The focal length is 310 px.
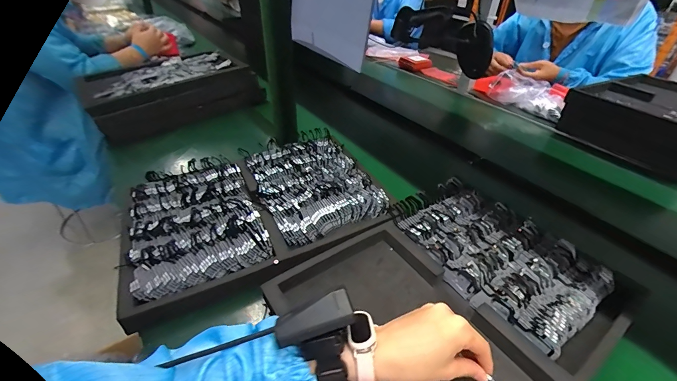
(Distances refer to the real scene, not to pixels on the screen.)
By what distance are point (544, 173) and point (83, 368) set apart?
3.924 ft

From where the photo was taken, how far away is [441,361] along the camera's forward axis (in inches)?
10.61

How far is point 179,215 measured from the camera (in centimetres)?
51.6

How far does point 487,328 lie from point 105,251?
1.686 m

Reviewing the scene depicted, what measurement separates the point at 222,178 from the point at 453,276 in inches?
17.23

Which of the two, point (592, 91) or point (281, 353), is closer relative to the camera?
point (281, 353)

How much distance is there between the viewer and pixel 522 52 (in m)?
1.327

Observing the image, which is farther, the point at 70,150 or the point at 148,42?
the point at 148,42

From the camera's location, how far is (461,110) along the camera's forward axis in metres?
1.116

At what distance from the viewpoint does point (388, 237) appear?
49.1 cm

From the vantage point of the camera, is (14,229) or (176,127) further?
(14,229)

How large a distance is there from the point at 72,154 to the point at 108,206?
1.330 feet

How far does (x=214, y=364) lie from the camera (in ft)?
0.904

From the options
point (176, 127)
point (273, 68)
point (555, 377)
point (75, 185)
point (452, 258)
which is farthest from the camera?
point (75, 185)

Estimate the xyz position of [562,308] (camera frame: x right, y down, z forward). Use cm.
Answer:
(27.6, 14.5, 38.6)

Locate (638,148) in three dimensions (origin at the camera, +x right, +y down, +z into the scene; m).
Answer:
(0.719, -0.100, 0.752)

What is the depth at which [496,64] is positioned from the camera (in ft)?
3.910

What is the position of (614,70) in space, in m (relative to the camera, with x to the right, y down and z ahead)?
(0.950, -0.413, 1.082)

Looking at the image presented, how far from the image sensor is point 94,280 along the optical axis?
1443 mm

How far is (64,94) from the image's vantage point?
885 millimetres

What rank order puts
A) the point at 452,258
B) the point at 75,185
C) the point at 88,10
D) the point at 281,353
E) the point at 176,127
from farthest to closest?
the point at 88,10 → the point at 75,185 → the point at 176,127 → the point at 452,258 → the point at 281,353

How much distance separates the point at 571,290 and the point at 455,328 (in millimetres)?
253

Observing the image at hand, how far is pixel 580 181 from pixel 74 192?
1740mm
